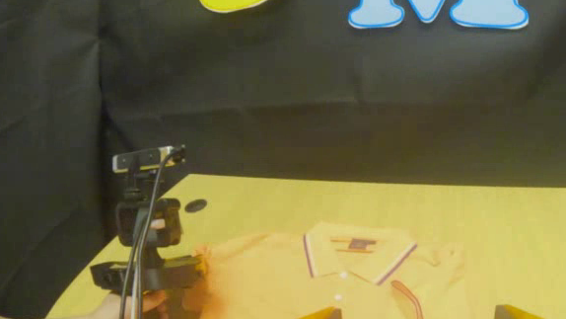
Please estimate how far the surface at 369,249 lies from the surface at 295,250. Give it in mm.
116mm
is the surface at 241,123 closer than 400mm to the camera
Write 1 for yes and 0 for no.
0
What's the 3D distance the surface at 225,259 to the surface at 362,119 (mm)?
404mm
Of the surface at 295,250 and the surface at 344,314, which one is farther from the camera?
the surface at 295,250
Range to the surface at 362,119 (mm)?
628mm
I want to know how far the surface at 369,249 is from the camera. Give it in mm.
442mm
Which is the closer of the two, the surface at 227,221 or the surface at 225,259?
the surface at 225,259
